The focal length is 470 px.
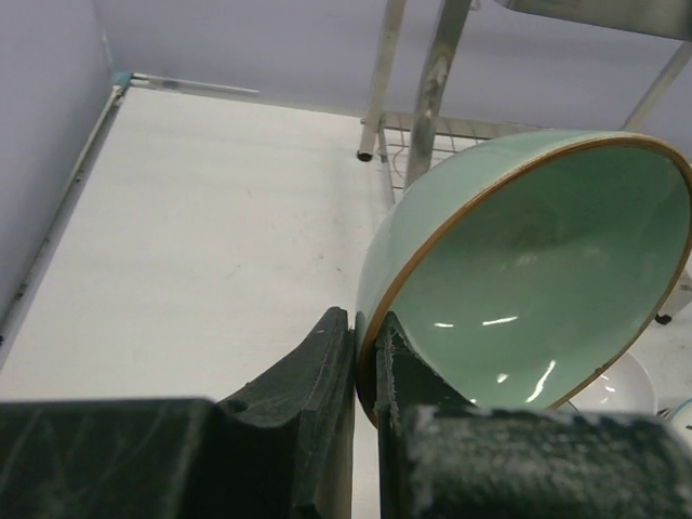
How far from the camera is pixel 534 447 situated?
3.0 centimetres

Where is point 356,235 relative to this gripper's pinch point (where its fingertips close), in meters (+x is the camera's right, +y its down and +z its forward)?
(0.008, -0.050, 0.453)

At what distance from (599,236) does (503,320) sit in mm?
48

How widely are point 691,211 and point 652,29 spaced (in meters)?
0.223

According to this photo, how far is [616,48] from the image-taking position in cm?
68.5

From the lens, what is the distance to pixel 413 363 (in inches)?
3.75

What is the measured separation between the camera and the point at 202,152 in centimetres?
65.1

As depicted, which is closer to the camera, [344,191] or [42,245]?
[42,245]

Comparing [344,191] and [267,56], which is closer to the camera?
[344,191]

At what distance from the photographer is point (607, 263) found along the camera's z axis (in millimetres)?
167

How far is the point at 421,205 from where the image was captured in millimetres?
119

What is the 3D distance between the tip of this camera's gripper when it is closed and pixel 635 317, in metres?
0.103

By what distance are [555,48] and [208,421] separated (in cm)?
80.3

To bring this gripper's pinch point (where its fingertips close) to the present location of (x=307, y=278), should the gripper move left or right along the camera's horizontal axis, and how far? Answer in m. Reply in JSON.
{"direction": "left", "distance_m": 0.050}

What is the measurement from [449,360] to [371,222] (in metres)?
0.450

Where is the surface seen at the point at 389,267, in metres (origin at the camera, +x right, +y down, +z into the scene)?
(0.011, 0.002, 0.112)

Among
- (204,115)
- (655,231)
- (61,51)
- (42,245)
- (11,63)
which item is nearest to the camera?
(655,231)

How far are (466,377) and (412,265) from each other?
0.300 ft

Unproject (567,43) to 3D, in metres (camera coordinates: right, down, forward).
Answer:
(0.334, -0.326, 0.682)

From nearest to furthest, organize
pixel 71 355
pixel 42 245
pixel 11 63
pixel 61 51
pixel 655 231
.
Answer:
pixel 655 231, pixel 71 355, pixel 11 63, pixel 42 245, pixel 61 51

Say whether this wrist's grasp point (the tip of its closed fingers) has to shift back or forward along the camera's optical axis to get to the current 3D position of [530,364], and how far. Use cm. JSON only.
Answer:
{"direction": "forward", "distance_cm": 3.2}

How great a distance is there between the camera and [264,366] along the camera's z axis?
1.578 feet

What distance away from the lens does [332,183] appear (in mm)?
653

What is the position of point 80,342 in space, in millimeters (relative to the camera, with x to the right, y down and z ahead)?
(-258, 81, 472)

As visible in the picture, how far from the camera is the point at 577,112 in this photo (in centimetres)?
77.5

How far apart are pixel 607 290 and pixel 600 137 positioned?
8.3cm

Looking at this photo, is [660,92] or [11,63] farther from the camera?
[660,92]
